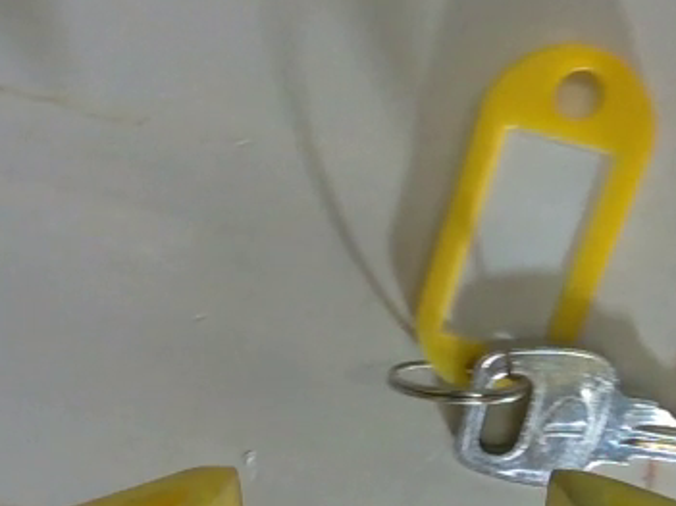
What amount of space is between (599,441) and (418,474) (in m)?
0.027

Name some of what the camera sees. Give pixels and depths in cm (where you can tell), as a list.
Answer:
- small split ring [438,381]
- table [62,62]: 9.8 cm
- yellow tag [534,208]: 9.7 cm

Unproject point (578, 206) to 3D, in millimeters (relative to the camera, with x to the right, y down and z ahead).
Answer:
(31, -6, 97)

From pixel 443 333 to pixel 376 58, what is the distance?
3.8 cm

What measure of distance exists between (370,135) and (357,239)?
0.047 feet

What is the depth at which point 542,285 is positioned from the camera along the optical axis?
101 millimetres

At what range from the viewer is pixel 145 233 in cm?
10.5

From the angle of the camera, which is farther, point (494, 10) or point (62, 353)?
point (62, 353)

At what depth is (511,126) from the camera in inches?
3.69

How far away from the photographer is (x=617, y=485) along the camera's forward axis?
84 mm

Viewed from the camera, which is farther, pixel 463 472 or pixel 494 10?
pixel 463 472

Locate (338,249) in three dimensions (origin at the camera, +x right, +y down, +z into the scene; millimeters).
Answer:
(0, -1, 103)

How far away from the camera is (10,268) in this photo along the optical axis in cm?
10.9

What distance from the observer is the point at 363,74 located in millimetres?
94

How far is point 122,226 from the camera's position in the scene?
105mm

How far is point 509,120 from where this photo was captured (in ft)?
0.307
